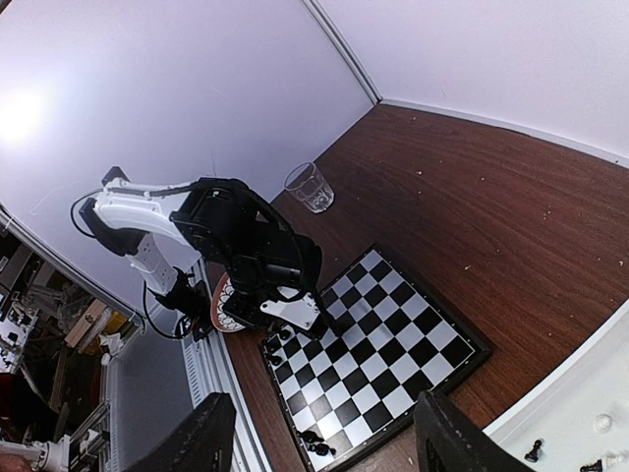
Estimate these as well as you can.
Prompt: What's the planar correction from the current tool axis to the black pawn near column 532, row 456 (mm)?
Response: 216 mm right; 219 mm down.

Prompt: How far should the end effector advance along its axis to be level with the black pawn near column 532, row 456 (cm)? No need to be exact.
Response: 7 cm.

